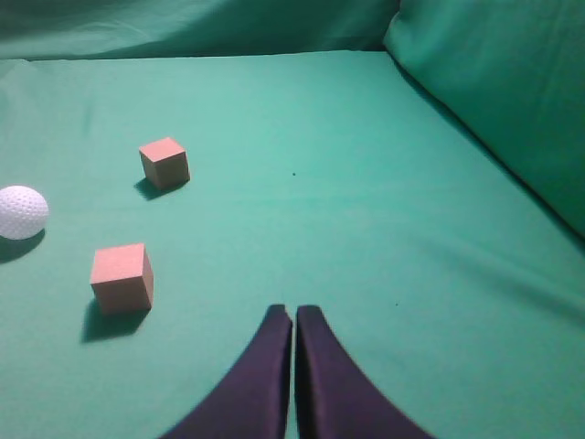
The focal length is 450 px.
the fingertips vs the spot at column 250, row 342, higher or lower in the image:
Higher
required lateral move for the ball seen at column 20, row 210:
Left
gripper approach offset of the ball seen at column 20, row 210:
194 mm
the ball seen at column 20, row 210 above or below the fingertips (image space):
Above
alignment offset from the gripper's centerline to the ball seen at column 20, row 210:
187 mm left, 64 mm down
